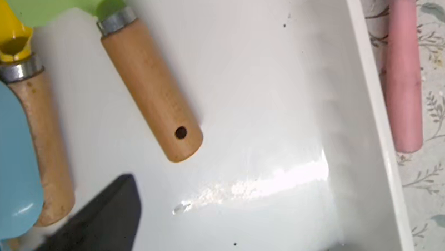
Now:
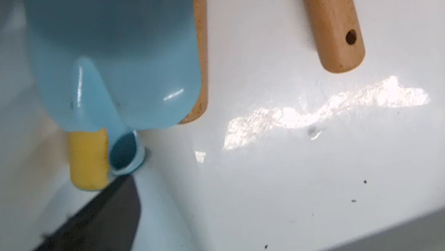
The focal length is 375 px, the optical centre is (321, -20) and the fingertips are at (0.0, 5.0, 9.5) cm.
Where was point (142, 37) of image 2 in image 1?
out of view
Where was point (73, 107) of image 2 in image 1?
out of view
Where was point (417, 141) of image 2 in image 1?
[278, 201]
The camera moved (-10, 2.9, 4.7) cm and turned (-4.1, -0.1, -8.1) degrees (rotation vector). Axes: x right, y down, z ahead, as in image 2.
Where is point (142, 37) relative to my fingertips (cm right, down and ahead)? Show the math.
Match in image 1: out of view, so can't triangulate
Depth by eye ~ 13.3 cm
Right of the camera = (x - centre x) * depth / focal length = (142 - 321) * 13.3 / 375 = -6.3 cm
Down from the camera = (y - centre y) * depth / focal length = (37 - (-20)) * 13.3 / 375 = 2.0 cm
Offset = (right, down, depth) - fingertips = (-6.3, 2.0, 13.3) - (0.0, 5.0, 9.5) = (-6.3, -3.0, 3.8) cm
Is that point where the fingertips would close? no
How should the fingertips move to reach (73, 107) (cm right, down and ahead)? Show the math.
Match in image 1: out of view, so can't triangulate
Depth by eye ~ 13.7 cm
Right of the camera ~ -9.1 cm
Down from the camera ~ 4.4 cm
Offset = (right, down, depth) - fingertips = (-9.1, 4.4, 13.7) - (0.0, 5.0, 9.5) = (-9.1, -0.6, 4.2) cm
Is that point where the fingertips would close? no
